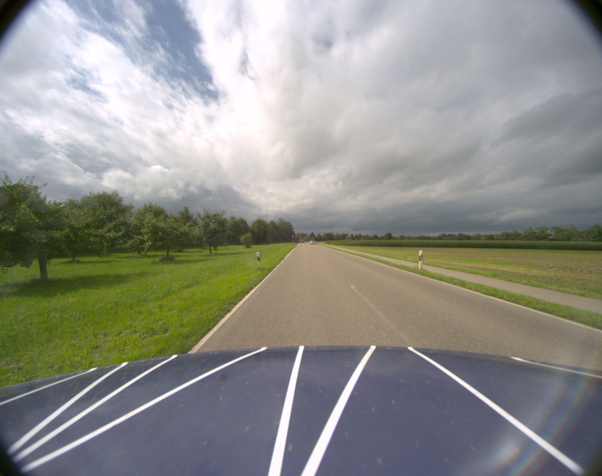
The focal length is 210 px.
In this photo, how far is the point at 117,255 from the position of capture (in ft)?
98.7

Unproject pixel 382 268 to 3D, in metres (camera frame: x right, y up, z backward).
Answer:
(4.49, -1.54, -11.78)

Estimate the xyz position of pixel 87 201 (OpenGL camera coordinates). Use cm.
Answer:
(-3862, 707, -3809)

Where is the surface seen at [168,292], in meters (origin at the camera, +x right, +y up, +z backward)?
(-4.71, -1.82, -7.42)

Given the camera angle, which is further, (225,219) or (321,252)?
(225,219)

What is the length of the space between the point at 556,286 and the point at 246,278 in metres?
14.9

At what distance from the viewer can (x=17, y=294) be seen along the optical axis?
355 inches

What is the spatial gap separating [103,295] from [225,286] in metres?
4.20

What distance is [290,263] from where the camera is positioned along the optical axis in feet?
49.0

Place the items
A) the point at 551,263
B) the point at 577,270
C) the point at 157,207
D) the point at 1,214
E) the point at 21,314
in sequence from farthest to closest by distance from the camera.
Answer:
the point at 157,207 → the point at 551,263 → the point at 577,270 → the point at 1,214 → the point at 21,314

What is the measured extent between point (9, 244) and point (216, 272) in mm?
7843

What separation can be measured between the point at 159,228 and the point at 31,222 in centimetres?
883

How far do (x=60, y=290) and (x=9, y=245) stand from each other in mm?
2436

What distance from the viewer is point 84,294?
27.3ft

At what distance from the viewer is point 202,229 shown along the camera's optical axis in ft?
93.0

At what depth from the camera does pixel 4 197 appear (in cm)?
940

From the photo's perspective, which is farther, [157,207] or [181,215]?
[181,215]

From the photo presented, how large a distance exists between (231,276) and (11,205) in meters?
10.0

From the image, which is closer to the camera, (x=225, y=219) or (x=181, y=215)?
(x=225, y=219)

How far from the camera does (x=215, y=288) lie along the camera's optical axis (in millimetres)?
7638

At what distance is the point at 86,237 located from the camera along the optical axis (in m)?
12.6

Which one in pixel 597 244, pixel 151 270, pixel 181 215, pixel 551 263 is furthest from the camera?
pixel 597 244

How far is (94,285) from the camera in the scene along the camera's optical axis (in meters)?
10.2
